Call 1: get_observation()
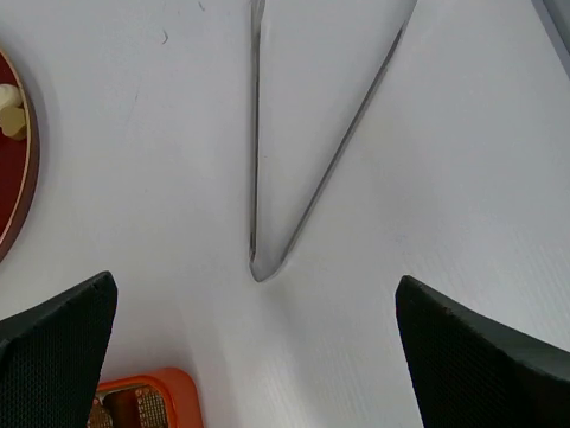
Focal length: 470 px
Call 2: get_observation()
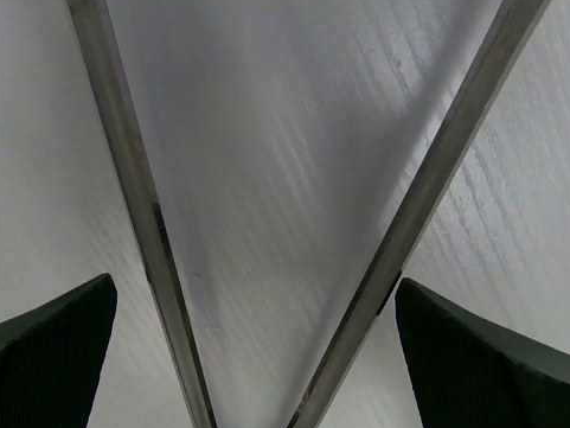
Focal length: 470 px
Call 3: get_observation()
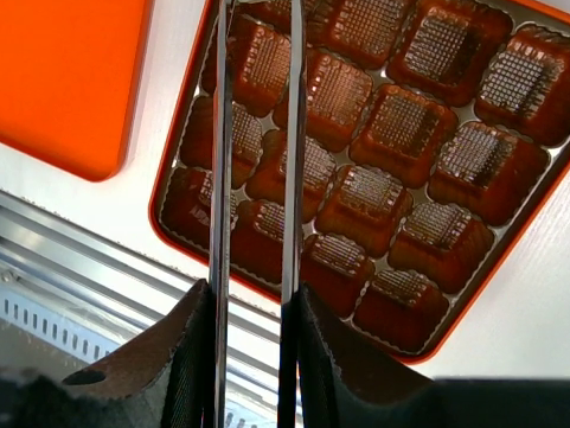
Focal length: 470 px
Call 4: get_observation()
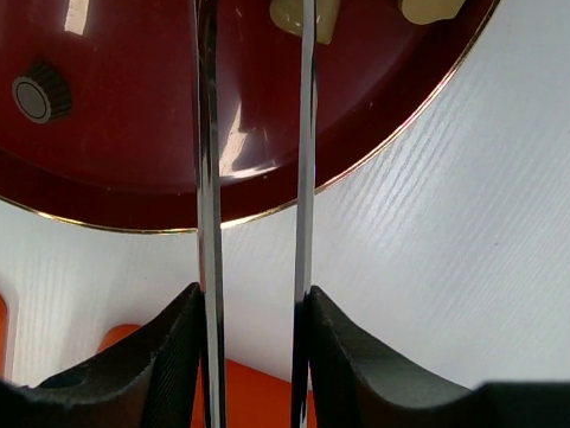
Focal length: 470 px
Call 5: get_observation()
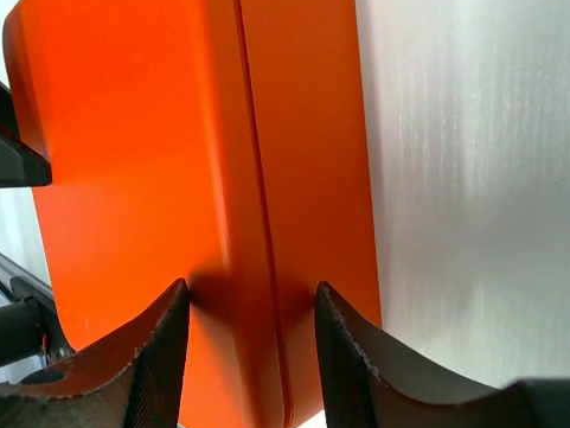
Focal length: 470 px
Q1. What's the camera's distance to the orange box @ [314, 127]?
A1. 0.143 metres

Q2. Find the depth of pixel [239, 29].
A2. 0.124 metres

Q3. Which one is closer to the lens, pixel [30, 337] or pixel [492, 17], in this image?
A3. Pixel [492, 17]

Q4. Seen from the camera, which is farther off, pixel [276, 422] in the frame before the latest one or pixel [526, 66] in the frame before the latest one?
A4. Pixel [276, 422] in the frame before the latest one

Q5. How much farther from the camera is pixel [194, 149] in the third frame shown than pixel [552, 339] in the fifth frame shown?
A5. 0.136 metres

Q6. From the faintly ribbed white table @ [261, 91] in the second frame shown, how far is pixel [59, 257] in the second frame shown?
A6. 0.091 metres

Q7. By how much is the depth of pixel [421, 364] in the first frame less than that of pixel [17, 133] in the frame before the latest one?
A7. 0.092 metres

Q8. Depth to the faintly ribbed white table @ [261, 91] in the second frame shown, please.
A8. 0.140 metres

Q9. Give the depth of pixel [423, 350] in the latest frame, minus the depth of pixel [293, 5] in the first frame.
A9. -0.243 metres

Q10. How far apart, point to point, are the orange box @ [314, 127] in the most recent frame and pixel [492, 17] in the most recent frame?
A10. 0.055 metres

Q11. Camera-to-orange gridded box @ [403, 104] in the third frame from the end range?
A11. 0.241 metres

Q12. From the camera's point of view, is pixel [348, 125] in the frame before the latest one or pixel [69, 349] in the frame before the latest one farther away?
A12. Pixel [69, 349] in the frame before the latest one

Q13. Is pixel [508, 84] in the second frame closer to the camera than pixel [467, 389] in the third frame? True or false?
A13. False

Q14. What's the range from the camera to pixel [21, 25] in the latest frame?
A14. 0.207 metres

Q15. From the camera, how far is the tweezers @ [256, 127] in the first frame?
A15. 0.379 metres

